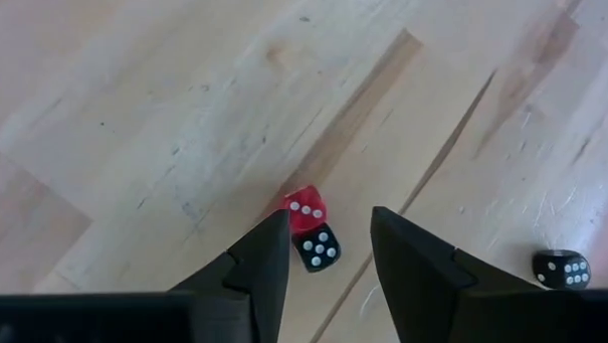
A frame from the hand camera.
Straight-line distance, the spot at pixel (402,118) to the spot at pixel (127,280)? (Unit: cm)
=> 11.9
Straight-line distance, the tiny black die near (316,246) to the tiny red die near (307,207)? (Unit: cm)
=> 1.3
Straight-line distance, the spot at pixel (371,290) to the spot at pixel (158,67)? (Unit: cm)
=> 11.5
Straight-line distance, the spot at pixel (194,281) to the spot at pixel (448,150)? (Unit: cm)
=> 11.5
Tell me the distance from the viewpoint to the tiny red die near (307,207). (Unit: cm)
=> 11.2
Estimate depth: the tiny black die near (316,246). (Unit: cm)
=> 11.0
Depth of the spot at pixel (371,290) from the viewer? (Unit: cm)
=> 12.6
